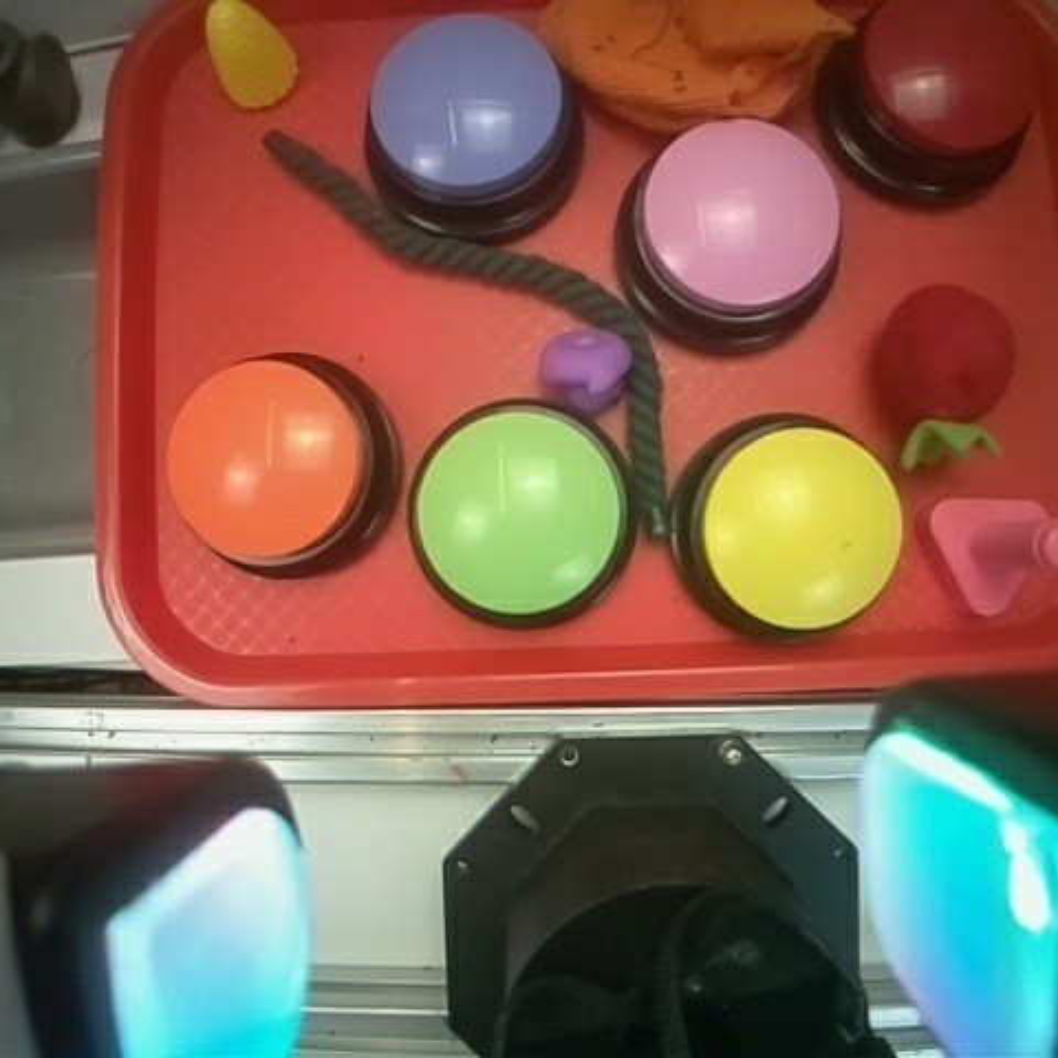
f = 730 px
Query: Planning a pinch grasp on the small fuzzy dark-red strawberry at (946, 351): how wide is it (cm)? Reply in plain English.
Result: The small fuzzy dark-red strawberry at (946, 351) is approximately 4.8 cm in width.
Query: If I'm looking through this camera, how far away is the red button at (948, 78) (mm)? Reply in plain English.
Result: The distance from the camera to the red button at (948, 78) is 253 mm.
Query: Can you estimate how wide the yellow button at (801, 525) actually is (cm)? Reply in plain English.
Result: The real width of the yellow button at (801, 525) is roughly 7.1 cm.
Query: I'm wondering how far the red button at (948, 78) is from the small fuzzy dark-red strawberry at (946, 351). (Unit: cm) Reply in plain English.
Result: Between the small fuzzy dark-red strawberry at (946, 351) and the red button at (948, 78), the distance is 10.7 cm.
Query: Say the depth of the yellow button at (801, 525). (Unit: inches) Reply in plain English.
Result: The yellow button at (801, 525) sits 9.8 in from the camera.
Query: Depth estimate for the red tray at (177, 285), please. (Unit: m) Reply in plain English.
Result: The depth of the red tray at (177, 285) is 0.291 m.
